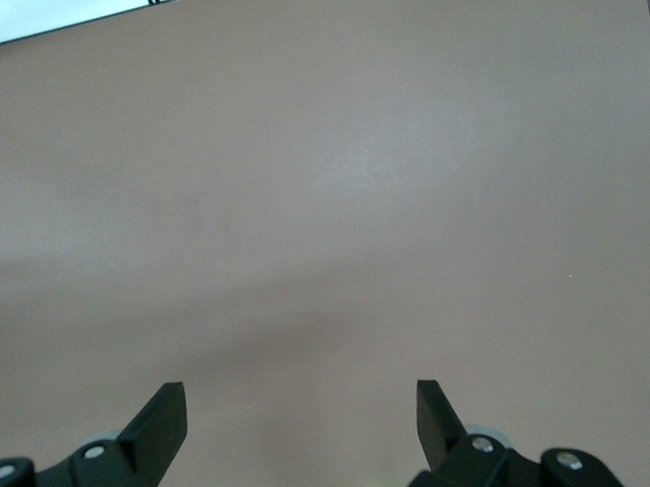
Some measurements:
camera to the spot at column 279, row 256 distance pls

Approximately 66.3 centimetres.

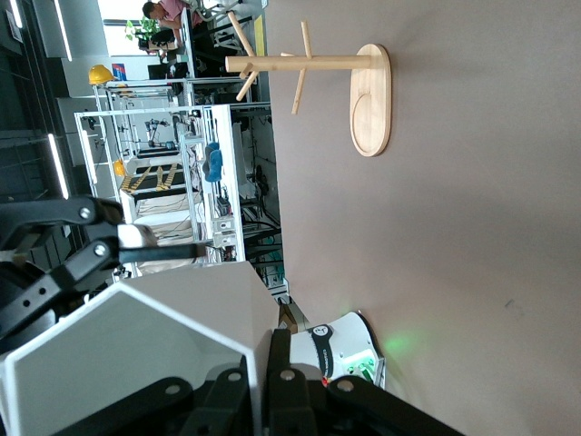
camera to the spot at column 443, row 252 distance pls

Approximately 59.9 centimetres.

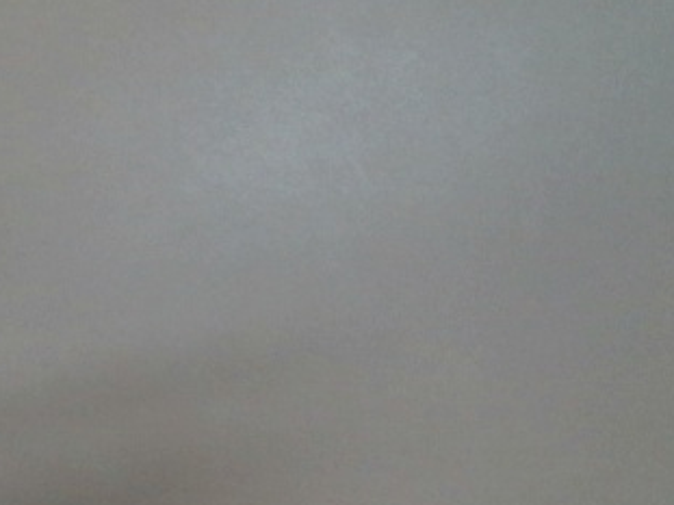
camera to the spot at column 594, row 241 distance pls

Approximately 68.1 centimetres.

